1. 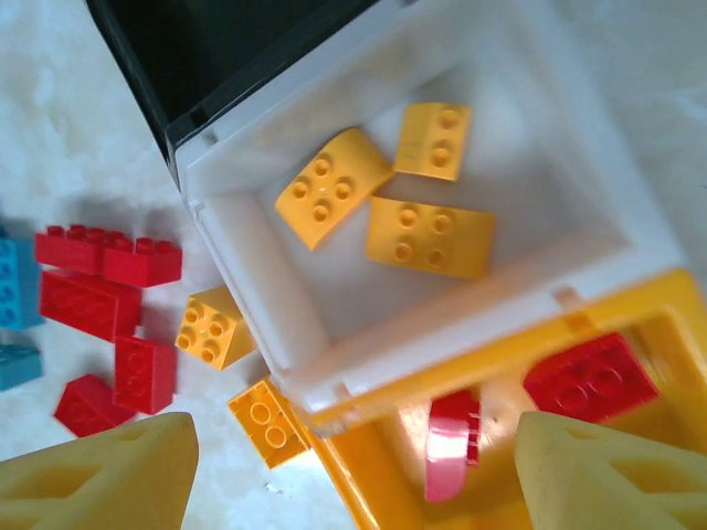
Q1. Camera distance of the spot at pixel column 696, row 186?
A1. around 192 millimetres

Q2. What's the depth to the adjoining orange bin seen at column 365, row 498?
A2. around 215 millimetres

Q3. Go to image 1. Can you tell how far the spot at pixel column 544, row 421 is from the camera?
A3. around 83 millimetres

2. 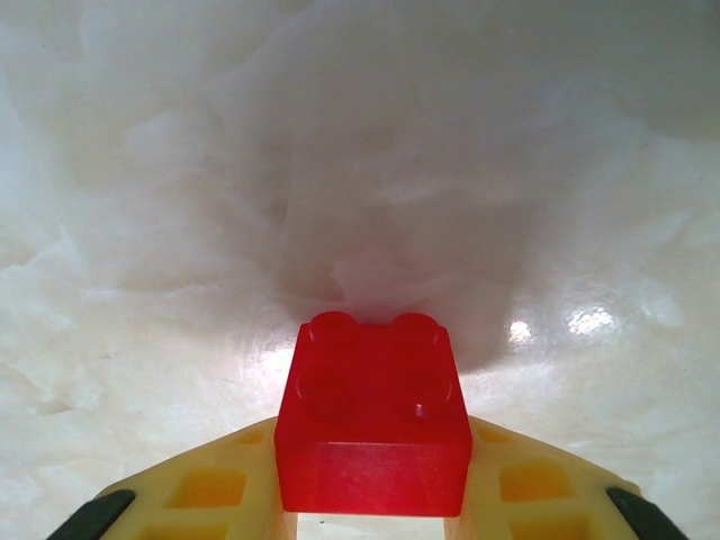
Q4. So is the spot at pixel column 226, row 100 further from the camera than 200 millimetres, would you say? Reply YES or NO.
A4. NO

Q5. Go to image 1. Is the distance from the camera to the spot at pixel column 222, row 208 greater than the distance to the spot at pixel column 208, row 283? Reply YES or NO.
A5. NO

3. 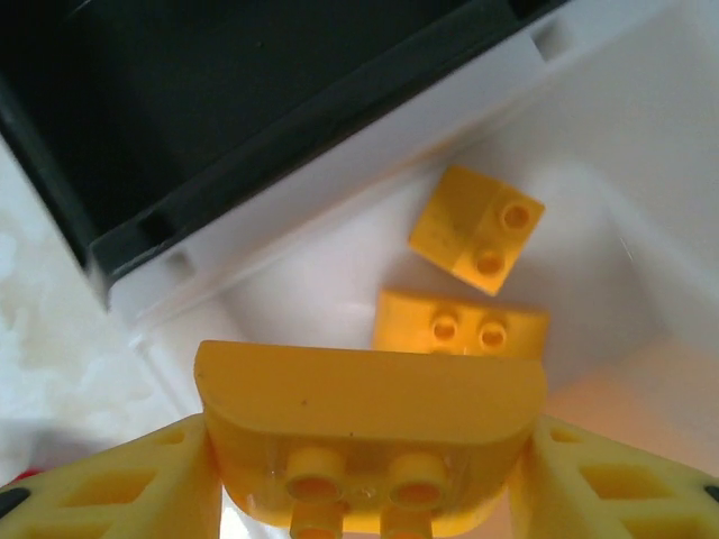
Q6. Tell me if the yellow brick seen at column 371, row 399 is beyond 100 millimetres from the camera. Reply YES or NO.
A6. NO

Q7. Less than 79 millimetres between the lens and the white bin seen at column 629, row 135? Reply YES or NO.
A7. NO

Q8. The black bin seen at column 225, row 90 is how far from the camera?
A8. around 169 millimetres

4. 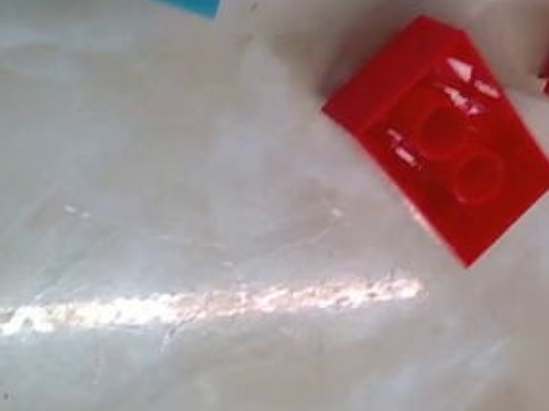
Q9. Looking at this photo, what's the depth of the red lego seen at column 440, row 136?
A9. around 161 millimetres

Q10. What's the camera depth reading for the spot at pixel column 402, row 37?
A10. around 165 millimetres

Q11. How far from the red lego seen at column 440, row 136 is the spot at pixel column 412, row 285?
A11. around 55 millimetres

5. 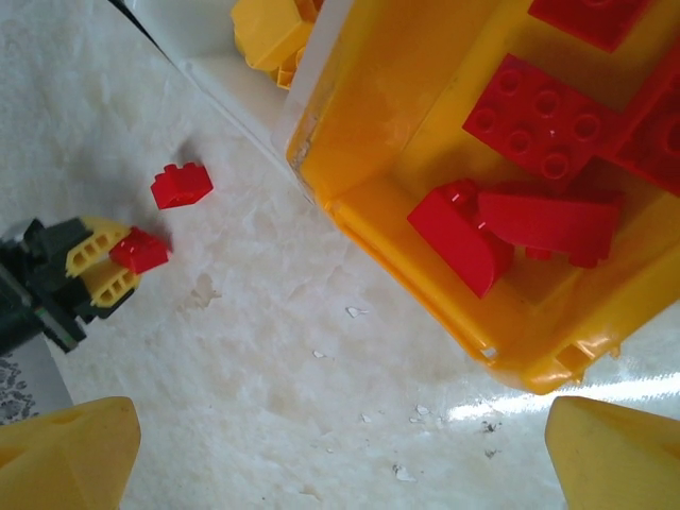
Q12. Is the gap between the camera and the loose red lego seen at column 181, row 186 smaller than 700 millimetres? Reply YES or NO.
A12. YES

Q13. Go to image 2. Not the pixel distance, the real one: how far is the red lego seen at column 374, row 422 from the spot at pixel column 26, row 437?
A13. around 119 millimetres

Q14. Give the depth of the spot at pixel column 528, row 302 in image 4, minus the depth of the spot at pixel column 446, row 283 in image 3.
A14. 49 millimetres

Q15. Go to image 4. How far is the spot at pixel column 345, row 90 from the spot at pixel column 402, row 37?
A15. around 17 millimetres

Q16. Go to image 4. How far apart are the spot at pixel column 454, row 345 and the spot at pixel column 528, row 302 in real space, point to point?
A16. around 26 millimetres

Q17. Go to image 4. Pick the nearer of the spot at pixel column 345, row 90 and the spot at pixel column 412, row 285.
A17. the spot at pixel column 345, row 90

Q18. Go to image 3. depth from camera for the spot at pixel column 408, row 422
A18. around 73 millimetres

